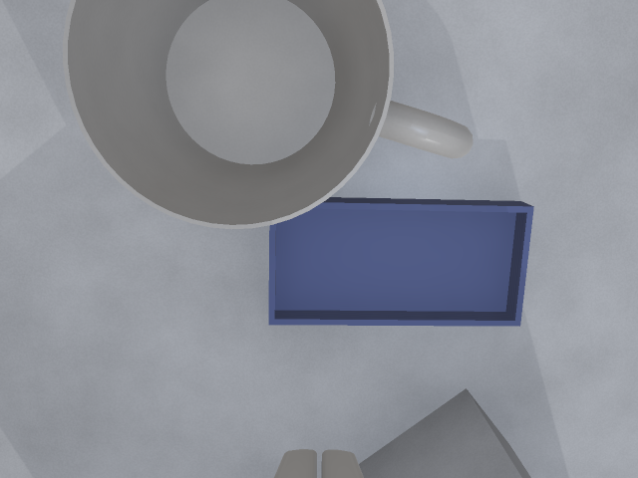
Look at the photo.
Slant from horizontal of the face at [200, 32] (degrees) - 0°
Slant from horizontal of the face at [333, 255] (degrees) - 0°
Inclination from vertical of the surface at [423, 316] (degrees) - 3°
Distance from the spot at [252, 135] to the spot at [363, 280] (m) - 0.071 meters
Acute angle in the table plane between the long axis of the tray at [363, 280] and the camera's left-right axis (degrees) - 2°
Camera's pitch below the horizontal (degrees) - 76°
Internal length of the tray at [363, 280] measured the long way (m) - 0.095 meters
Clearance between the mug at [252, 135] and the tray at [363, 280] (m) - 0.010 meters
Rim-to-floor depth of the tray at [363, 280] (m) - 0.010 meters
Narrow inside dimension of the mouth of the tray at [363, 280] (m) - 0.043 meters
